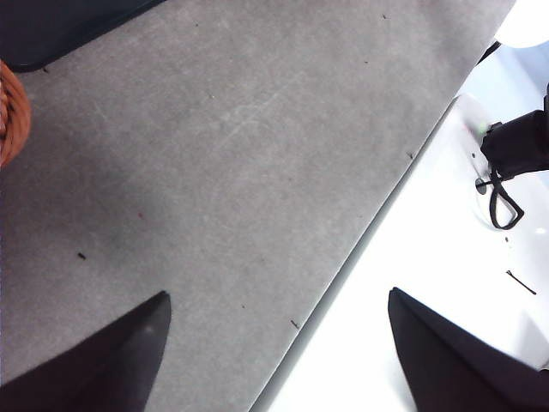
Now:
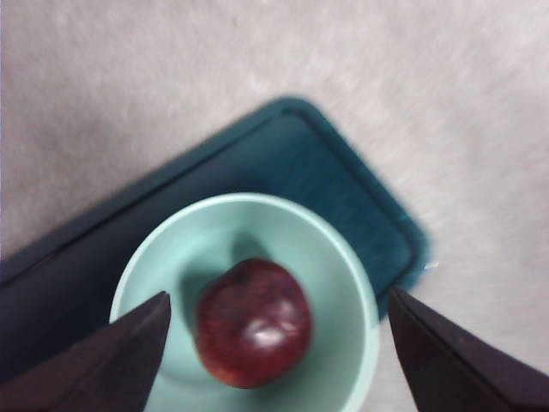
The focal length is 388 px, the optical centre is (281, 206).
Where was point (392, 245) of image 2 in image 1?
out of view
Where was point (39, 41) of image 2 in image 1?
out of view
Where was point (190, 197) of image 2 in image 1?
out of view
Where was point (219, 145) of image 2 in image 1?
out of view
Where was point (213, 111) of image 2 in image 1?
out of view
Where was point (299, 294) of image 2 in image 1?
out of view
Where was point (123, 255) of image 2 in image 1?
out of view
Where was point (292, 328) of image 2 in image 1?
out of view
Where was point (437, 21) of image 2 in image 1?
out of view
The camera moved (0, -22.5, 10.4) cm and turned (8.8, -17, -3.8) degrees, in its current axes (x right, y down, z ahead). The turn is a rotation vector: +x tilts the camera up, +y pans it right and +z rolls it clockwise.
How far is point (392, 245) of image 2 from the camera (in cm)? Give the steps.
In image 1: out of view, so can't triangulate
Depth by eye: about 27.5 cm
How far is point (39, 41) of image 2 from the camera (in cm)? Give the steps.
In image 1: out of view, so can't triangulate
Depth by eye: about 26.3 cm
